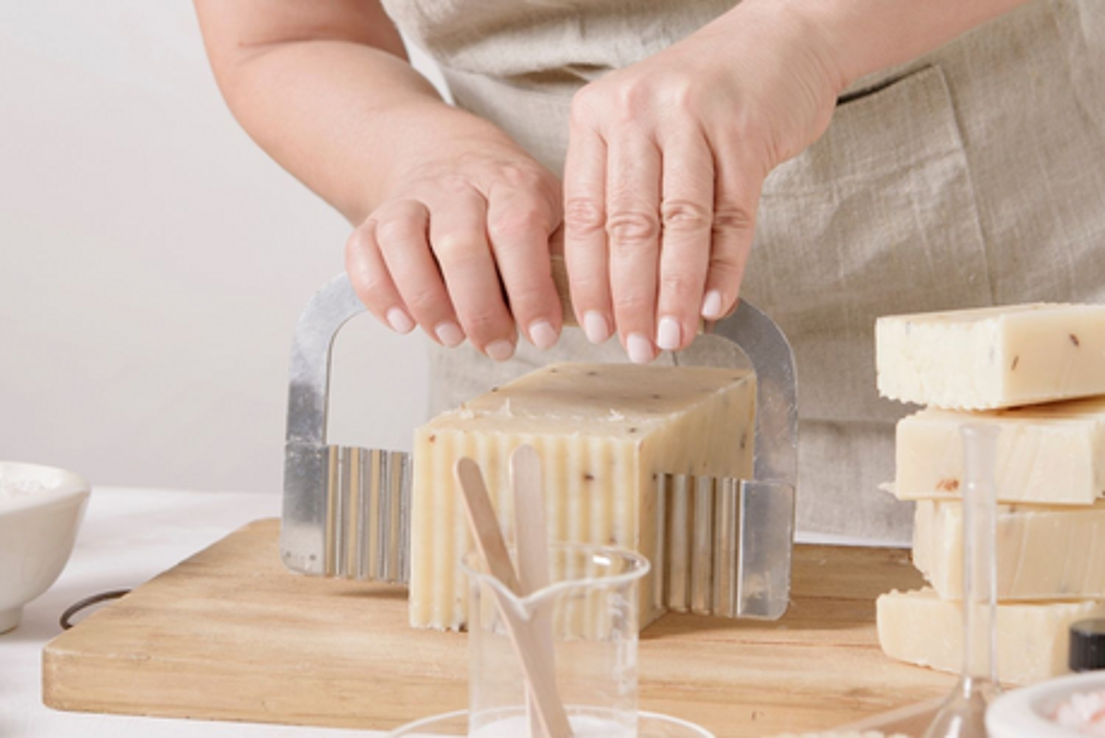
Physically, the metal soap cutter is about 183 millimeters in length.
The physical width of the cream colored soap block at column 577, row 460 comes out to 96 millimeters.
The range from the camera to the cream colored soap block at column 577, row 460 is 729 millimeters.
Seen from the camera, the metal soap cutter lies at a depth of 749 millimeters.
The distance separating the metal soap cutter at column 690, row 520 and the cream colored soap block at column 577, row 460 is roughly 50 millimeters.
